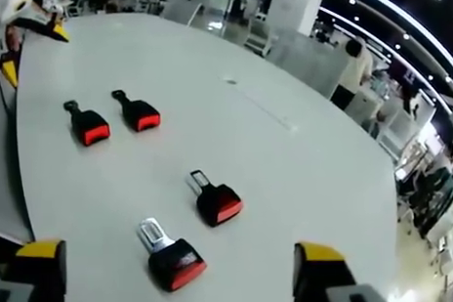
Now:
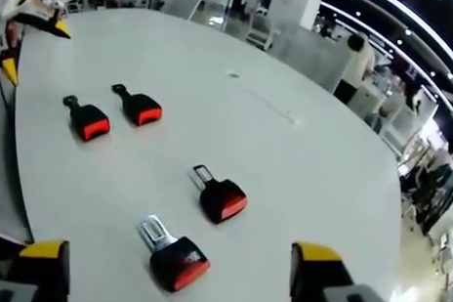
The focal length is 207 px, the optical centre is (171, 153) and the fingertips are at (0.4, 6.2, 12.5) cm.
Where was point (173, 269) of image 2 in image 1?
[170, 270]
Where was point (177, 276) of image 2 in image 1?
[174, 276]
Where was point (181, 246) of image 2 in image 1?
[178, 248]
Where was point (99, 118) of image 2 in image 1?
[99, 124]
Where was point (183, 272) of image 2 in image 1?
[180, 272]
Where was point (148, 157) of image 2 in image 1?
[147, 162]
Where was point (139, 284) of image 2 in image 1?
[137, 285]
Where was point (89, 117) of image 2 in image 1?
[89, 123]
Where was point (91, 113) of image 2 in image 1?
[91, 119]
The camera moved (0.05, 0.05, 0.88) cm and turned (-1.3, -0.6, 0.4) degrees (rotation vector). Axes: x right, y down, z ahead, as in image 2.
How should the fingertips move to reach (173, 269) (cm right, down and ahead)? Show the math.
Match in image 1: (170, 270)
Lens distortion: too large to triangulate
Depth: about 17.9 cm
Right of the camera: about 0.2 cm
Down from the camera: about 11.3 cm
From the fingertips = (right, down, depth) - fingertips = (0.2, 11.3, 17.9) - (0.4, 6.2, 12.5) = (-0.2, 5.1, 5.4) cm
Between the fingers? no
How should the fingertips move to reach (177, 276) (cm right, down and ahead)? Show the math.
Match in image 1: (174, 276)
Lens distortion: too large to triangulate
Depth: about 17.5 cm
Right of the camera: about 0.6 cm
Down from the camera: about 11.8 cm
From the fingertips = (right, down, depth) - fingertips = (0.6, 11.8, 17.5) - (0.4, 6.2, 12.5) = (0.2, 5.6, 5.0) cm
Between the fingers? no
